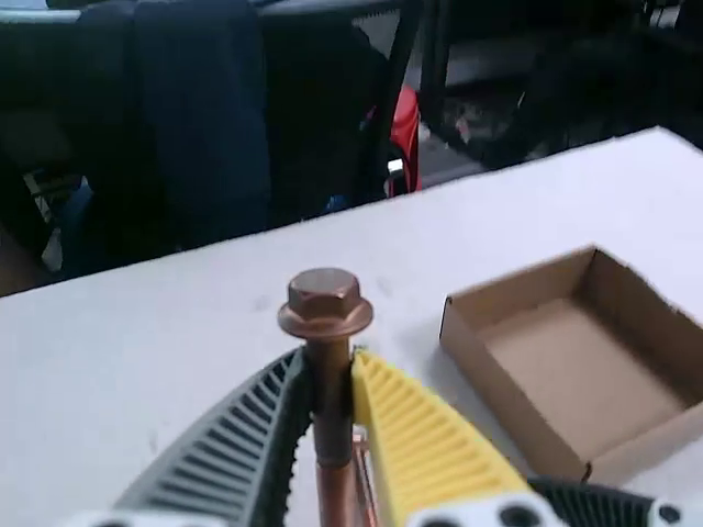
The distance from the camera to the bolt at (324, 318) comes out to 4.5 in.
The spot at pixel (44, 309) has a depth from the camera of 17.9 in.
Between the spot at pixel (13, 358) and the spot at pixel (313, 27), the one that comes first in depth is the spot at pixel (13, 358).
